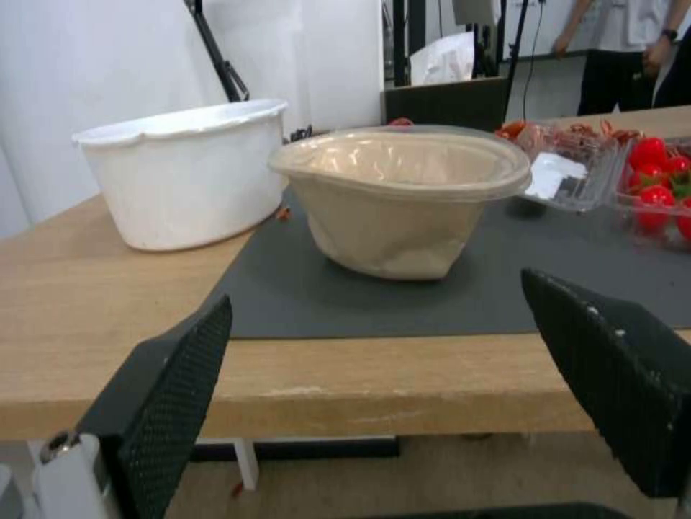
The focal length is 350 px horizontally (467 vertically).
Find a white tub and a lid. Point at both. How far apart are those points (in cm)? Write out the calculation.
White tub: at (186, 179), depth ≈ 32.6 cm
Lid: at (443, 163), depth ≈ 30.6 cm
Offset across the image ≈ 23.4 cm
Depth offset = 32.6 - 30.6 = 2.0 cm
Straight-line distance = √(offset across the image² + depth offset²) = √(23.4² + 2.0²) = 23.5 cm
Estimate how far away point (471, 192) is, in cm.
19.9
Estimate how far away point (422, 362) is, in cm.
19.8
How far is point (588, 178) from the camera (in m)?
0.359
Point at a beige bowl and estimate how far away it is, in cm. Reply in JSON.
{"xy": [394, 199], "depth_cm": 20.7}
